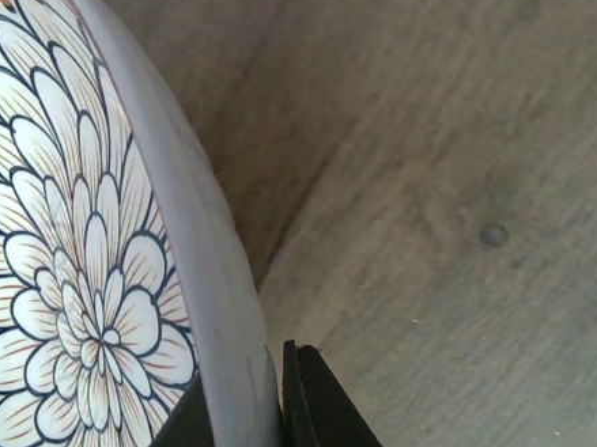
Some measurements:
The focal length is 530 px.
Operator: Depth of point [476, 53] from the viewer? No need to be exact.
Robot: around 16 centimetres
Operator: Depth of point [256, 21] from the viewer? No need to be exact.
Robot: around 18 centimetres
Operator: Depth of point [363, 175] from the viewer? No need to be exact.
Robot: around 17 centimetres
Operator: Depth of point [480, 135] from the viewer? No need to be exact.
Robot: around 16 centimetres
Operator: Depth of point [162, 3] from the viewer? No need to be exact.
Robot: around 19 centimetres
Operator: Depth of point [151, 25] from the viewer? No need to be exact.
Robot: around 19 centimetres
